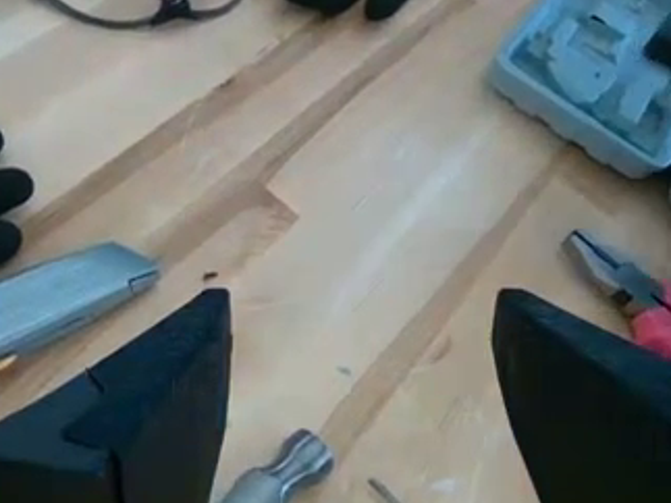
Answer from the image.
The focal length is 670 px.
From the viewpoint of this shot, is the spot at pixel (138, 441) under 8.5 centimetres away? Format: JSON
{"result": true}

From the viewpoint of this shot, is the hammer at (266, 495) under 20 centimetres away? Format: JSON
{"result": false}

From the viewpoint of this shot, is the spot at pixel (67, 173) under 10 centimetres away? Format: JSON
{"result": false}

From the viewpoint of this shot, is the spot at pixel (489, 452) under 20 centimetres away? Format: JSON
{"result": false}

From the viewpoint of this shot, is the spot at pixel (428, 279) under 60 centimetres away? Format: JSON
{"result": true}

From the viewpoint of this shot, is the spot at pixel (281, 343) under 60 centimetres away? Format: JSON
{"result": true}

